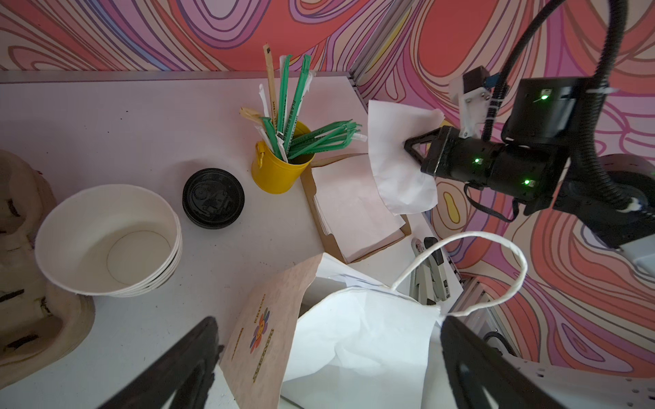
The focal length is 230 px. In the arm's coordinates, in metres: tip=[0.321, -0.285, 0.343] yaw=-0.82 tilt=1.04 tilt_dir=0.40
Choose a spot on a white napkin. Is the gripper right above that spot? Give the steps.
White napkin: pixel (396, 177)
Where the gripper would land: (221, 328)
Gap right in the image: about 0.199 m
Gap up in the image: about 0.203 m
Image right, in the arm's axes = (cos(yaw), sin(yaw)) = (cos(-0.82), sin(-0.82)) = (0.682, -0.731)
Image up, in the arm's axes = (-sin(yaw), cos(yaw)) = (0.731, 0.682)
Move = gap right * image right + gap up * image up = 0.199 * (0.682, -0.731) + 0.203 * (0.731, 0.682) = (0.284, -0.007) m
Goal = tip + move = (0.321, -0.285) + (0.284, -0.007) = (0.605, -0.292) m
Length of the move = sqrt(0.284^2 + (-0.007)^2) = 0.284 m
Lined up (within 0.02 m)? 0.284 >= 0.02, so no
